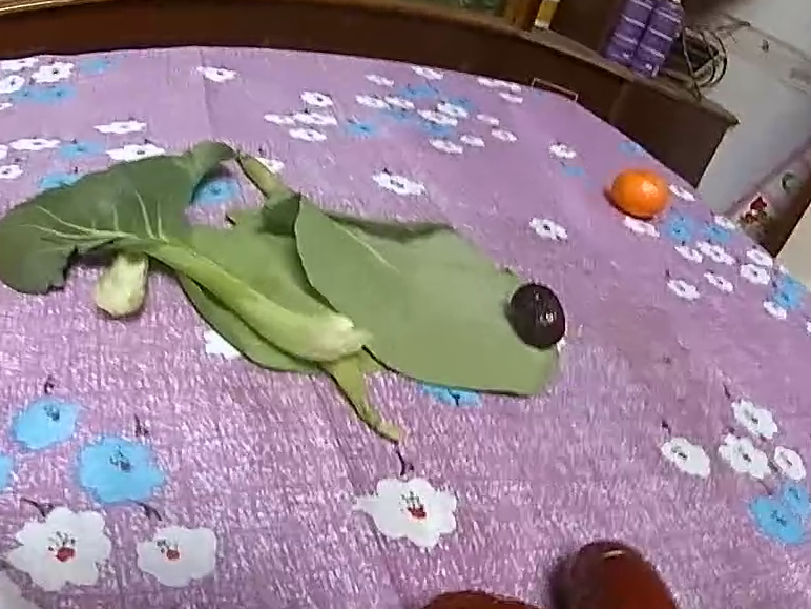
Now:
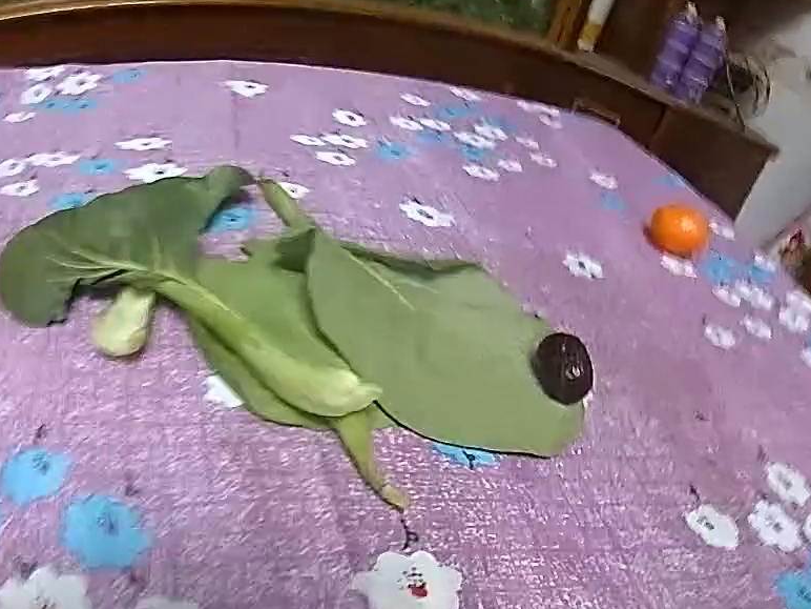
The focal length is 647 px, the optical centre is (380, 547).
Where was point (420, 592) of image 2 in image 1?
[419, 514]
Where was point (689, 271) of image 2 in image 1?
[651, 232]
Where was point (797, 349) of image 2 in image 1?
[760, 301]
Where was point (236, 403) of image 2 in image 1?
[234, 354]
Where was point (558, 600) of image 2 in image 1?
[546, 520]
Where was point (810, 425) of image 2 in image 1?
[774, 369]
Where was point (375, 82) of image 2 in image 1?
[339, 64]
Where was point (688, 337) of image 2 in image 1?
[653, 289]
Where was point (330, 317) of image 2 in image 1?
[318, 274]
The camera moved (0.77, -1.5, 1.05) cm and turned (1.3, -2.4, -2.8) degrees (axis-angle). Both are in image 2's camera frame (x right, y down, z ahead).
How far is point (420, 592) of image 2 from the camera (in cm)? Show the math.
Match in image 1: (419, 514)
Lens distortion: small
Without the rotation = (419, 514) rotated by (-1.3, 2.4, 2.8) degrees = (447, 531)
Shift in y = 531 − 592 = -61 px
Pixels from centre = 531 − 547 = -16 px
Depth = (focal length × move down − pixels from centre × move ahead) ÷ shift = (647 × (-1.5) − (-16) × 1.05) ÷ (-61) = (-970.5 − (-16.8)) ÷ (-61) = -953.7 ÷ (-61) = 15.6 cm
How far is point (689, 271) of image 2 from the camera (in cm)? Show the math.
Match in image 1: (651, 232)
Lens distortion: too large to triangulate
Depth ≈ 33.0 cm
